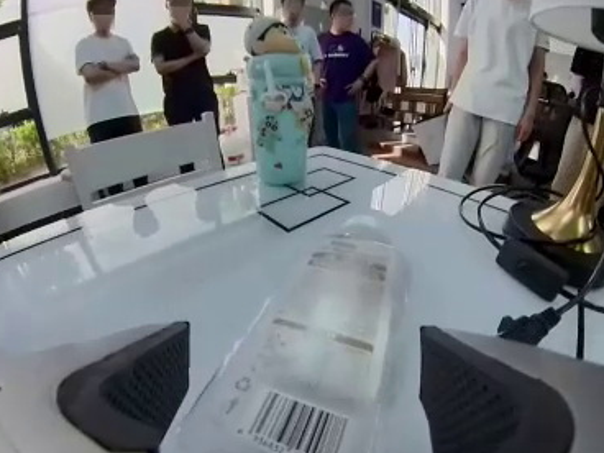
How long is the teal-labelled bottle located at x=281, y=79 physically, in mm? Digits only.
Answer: 167
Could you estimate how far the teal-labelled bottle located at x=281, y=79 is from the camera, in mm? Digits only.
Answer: 272
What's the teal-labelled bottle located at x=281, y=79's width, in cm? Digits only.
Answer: 7.8
